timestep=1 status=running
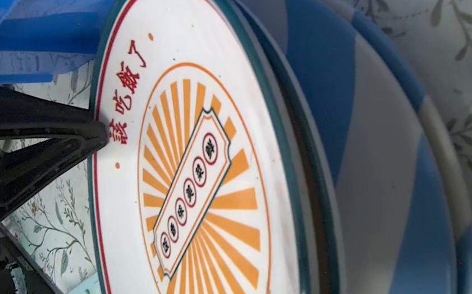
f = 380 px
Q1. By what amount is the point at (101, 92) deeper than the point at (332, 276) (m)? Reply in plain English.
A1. The point at (101, 92) is farther by 0.135 m.

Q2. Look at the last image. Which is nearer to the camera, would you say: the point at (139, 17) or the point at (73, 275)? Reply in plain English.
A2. The point at (139, 17) sits closer.

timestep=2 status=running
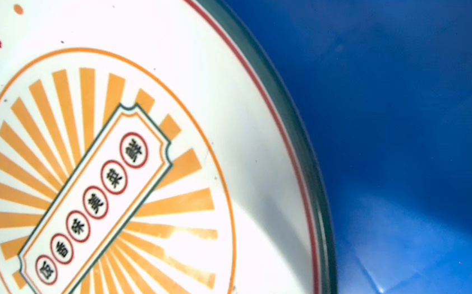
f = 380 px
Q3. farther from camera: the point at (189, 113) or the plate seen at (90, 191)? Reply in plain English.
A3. That would be the plate seen at (90, 191).

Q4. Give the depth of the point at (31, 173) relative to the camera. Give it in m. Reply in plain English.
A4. Around 0.161 m.

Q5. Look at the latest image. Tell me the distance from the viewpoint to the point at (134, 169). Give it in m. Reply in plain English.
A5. Maybe 0.140 m.

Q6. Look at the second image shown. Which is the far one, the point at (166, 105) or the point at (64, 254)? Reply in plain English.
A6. The point at (64, 254) lies farther out.

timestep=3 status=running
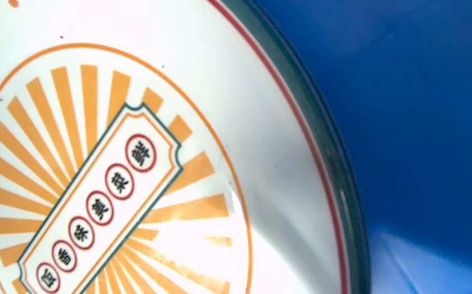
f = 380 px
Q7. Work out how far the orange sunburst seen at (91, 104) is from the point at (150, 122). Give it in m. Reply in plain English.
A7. Looks like 0.025 m.

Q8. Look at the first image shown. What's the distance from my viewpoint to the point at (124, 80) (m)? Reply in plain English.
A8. 0.204 m or so.

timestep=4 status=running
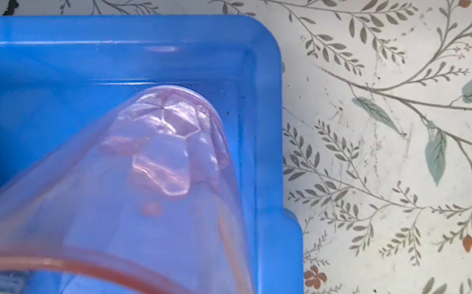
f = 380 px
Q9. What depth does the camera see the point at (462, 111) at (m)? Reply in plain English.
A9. About 0.251 m.

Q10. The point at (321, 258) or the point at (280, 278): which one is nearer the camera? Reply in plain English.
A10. It's the point at (280, 278).

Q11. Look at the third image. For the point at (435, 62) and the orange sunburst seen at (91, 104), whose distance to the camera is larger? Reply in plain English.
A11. Farther: the orange sunburst seen at (91, 104)

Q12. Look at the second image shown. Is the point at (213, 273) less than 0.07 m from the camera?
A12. Nope

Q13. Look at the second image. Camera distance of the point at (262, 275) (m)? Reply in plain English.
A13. 0.119 m, roughly.

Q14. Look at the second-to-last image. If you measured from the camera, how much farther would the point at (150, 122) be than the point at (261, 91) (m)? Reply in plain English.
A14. It's 0.027 m farther away.

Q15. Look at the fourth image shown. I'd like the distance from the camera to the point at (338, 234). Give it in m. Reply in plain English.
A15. I'd say 0.254 m.

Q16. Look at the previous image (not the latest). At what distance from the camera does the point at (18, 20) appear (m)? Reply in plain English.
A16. It's 0.129 m away.

